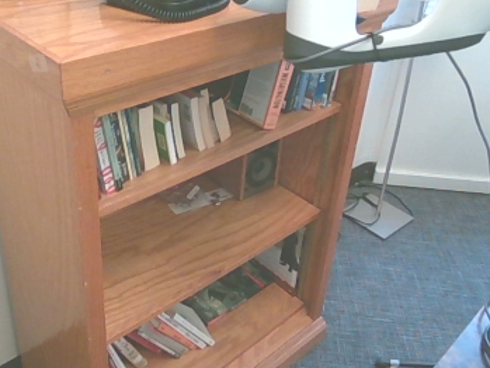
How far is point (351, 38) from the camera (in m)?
0.75
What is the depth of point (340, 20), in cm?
75.2
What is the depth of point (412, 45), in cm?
70.4
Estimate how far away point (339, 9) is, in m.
0.75
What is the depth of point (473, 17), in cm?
65.3
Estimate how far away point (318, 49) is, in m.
0.76
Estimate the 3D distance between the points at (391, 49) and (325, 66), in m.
0.09
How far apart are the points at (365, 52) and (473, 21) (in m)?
0.13
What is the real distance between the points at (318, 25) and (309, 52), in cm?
3.7
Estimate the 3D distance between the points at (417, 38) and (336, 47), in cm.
10.3
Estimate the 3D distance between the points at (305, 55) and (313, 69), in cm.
3.1
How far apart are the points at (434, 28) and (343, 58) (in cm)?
11.9
